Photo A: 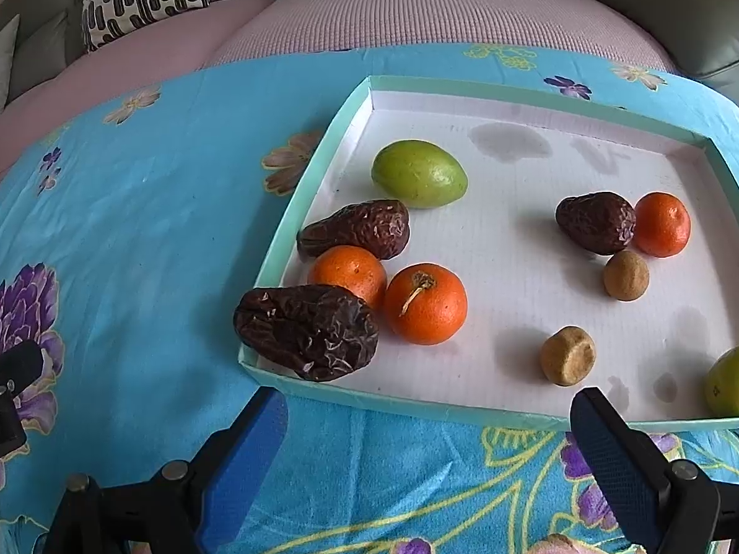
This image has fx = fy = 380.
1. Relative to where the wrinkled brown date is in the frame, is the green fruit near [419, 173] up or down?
up
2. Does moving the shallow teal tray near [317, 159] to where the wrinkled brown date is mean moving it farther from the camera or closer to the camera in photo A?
closer
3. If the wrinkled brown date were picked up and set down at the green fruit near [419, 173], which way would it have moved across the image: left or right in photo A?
right
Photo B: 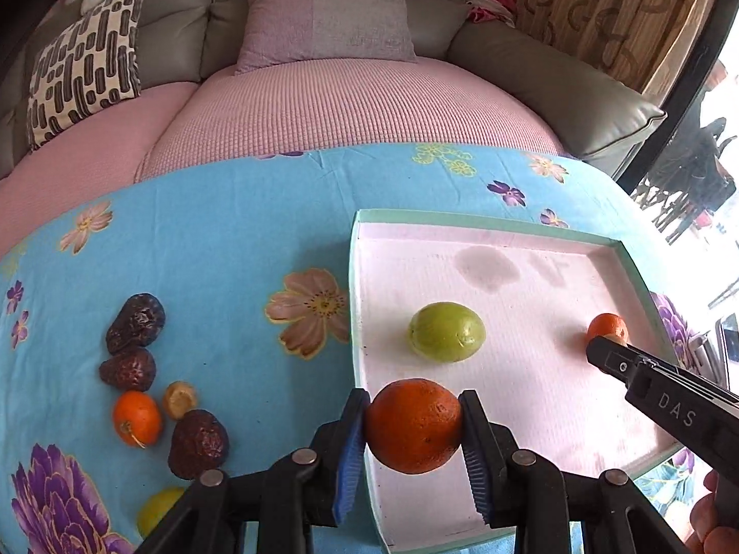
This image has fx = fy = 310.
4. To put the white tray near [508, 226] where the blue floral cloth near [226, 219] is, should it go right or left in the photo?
left
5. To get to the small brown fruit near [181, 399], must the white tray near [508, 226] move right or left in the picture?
left
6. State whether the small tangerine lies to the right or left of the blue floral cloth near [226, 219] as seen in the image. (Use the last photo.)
right
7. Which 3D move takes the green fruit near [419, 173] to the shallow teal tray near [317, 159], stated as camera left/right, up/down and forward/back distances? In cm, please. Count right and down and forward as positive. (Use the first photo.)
[-6.1, -1.6, 1.6]
